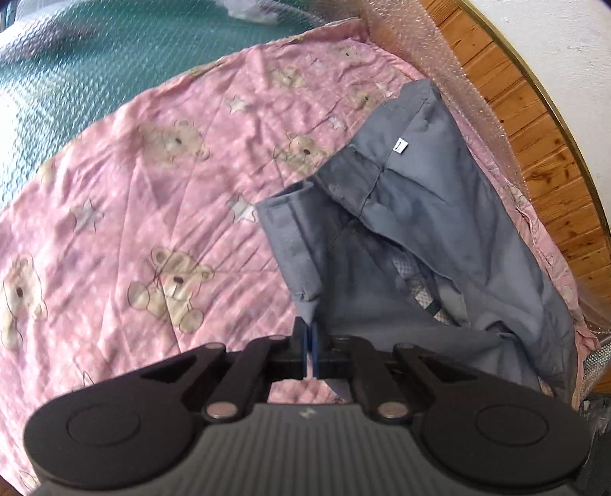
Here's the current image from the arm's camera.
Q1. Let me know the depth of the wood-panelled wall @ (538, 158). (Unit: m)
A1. Around 0.463 m

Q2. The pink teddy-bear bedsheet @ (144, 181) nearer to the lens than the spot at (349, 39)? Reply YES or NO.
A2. YES

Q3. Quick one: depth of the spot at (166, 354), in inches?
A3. Around 6.7 in

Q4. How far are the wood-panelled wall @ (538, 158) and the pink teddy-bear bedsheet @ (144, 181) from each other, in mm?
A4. Around 719 mm

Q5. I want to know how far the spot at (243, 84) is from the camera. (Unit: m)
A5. Around 0.286 m

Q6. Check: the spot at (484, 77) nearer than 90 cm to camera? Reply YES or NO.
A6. YES

